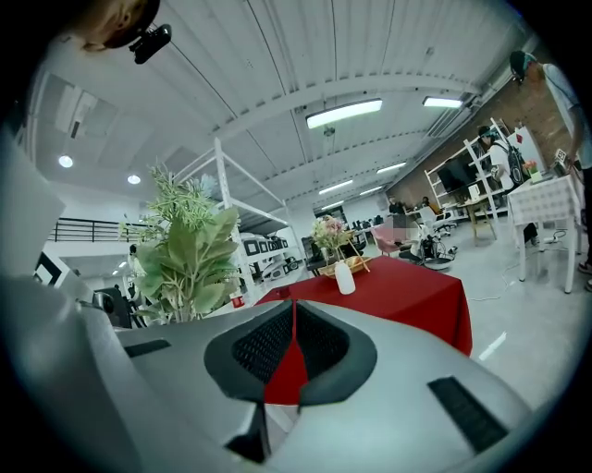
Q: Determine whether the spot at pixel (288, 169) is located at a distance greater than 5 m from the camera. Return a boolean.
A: False
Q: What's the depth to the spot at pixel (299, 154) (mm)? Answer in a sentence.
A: The spot at pixel (299, 154) is at a depth of 2835 mm.
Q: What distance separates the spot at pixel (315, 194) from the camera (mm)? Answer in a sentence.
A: From the lens, the spot at pixel (315, 194) is about 4991 mm away.
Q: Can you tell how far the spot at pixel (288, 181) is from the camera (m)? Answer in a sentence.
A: Looking through the camera, the spot at pixel (288, 181) is about 3.838 m away.
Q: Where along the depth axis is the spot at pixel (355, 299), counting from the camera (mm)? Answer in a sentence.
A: Relative to the camera, the spot at pixel (355, 299) sits at a depth of 417 mm.
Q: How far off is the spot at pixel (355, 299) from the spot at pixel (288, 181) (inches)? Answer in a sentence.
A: The Euclidean distance from the spot at pixel (288, 181) to the spot at pixel (355, 299) measures 151.2 in.
